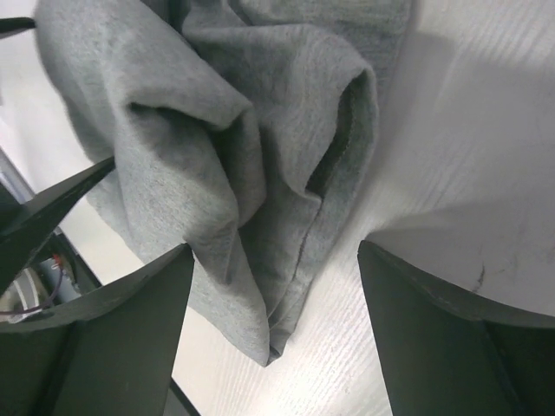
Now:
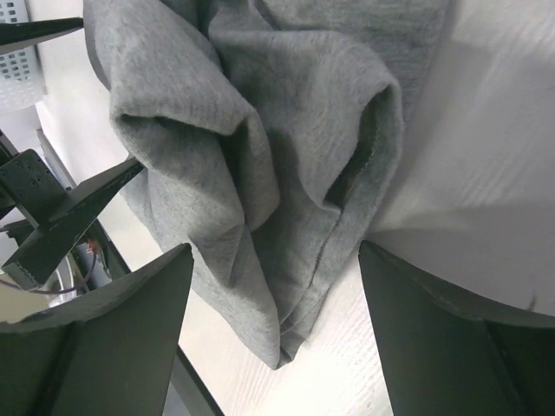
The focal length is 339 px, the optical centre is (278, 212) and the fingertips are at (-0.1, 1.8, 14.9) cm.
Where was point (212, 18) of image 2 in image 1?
[185, 17]
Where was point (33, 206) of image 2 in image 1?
out of view
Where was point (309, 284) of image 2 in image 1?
[292, 277]
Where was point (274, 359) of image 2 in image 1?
[264, 356]
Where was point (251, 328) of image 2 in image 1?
[241, 326]
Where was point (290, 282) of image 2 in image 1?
[274, 276]
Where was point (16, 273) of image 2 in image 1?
out of view
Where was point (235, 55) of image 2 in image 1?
[211, 52]
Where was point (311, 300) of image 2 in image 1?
[295, 293]
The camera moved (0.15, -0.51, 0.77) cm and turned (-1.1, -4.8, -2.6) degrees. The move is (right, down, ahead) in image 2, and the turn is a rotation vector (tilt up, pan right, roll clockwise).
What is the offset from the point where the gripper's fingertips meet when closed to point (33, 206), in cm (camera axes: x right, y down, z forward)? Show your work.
In image 1: out of view, so can't triangulate
Depth ≈ 21.9 cm
Right of the camera ≈ -16.0 cm
Down from the camera ≈ -0.4 cm
Offset = (right, down, depth) − fingertips = (-16.0, -0.4, 21.9) − (-0.1, 1.8, 14.9) = (-15.9, -2.2, 7.0) cm
Would the fingertips close on that exact spot? no
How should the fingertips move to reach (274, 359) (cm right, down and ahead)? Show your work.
In image 1: (264, 356)
Lens distortion: too large to triangulate
Depth ≈ 20.1 cm
Right of the camera = (x − centre x) × depth ÷ focal length = (274 − 278) × 20.1 ÷ 339 = -0.2 cm
Down from the camera = (y − centre y) × depth ÷ focal length = (359 − 212) × 20.1 ÷ 339 = 8.7 cm
Offset = (right, down, depth) − fingertips = (-0.2, 8.7, 20.1) − (-0.1, 1.8, 14.9) = (-0.1, 6.9, 5.2) cm
Would the fingertips close on that exact spot? no
